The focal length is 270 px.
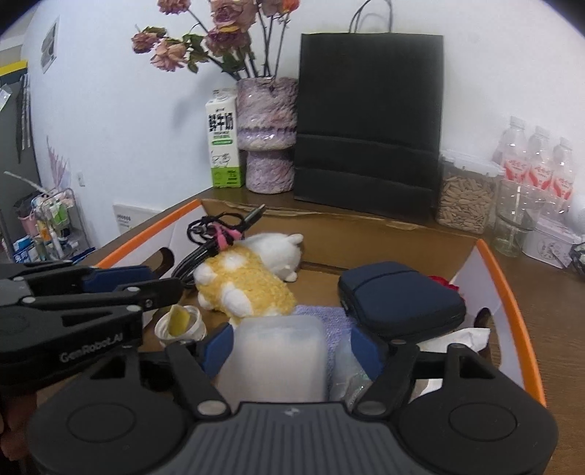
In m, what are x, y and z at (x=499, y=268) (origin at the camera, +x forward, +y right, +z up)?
(0.183, 0.175, -0.004)

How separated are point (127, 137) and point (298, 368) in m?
1.063

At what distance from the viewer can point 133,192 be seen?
94.2cm

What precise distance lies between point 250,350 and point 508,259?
406mm

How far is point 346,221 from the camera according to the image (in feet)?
0.900

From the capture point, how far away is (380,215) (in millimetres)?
452

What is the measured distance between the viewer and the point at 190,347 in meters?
0.096

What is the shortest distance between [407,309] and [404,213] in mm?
322

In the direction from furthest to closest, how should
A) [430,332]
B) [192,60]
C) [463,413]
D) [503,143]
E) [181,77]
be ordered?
[181,77]
[192,60]
[503,143]
[430,332]
[463,413]

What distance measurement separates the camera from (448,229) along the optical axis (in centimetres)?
41.0

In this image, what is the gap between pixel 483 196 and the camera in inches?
14.15

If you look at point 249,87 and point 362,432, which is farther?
point 249,87

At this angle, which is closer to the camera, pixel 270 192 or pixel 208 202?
pixel 208 202

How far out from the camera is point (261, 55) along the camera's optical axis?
0.402m

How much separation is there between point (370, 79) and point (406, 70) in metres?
0.063

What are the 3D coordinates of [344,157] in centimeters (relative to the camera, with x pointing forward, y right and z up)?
(43.7, 8.8, 18.3)

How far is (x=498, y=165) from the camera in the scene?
0.357 meters
